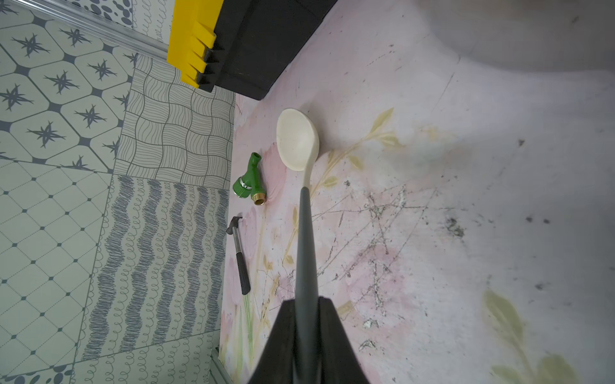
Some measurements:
**Is the green pipe fitting to the gripper's left or to its right?**
left

**Which way, up or down in its own camera frame, should the end effector shift to point directly at the cream-bowled grey-handled spoon?**
up

**How far ahead of your fingertips is the green pipe fitting, counting only the way the gripper faces in cm?**
~32.4 cm

